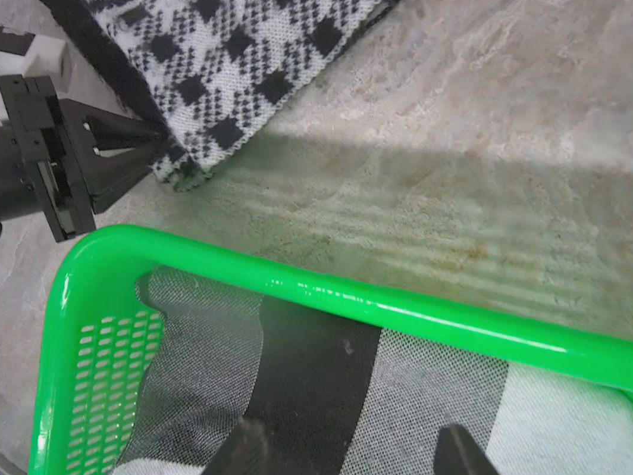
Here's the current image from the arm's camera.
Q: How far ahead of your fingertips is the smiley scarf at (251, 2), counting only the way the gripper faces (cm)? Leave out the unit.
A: 27.1
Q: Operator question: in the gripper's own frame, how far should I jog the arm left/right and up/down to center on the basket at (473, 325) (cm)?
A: right: 4.9, then down: 2.8
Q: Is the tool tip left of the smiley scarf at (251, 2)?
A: no
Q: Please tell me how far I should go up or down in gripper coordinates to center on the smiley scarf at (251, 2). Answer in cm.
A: up: 7.9
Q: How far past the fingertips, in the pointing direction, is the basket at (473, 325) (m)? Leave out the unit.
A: 0.064
